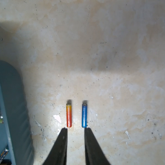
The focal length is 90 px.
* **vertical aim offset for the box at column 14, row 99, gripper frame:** up by 0.2 cm
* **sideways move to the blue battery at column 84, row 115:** right by 2.4 cm
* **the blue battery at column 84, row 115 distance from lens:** 17.3 cm
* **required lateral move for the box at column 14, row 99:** left
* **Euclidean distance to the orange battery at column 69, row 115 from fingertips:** 8.0 cm
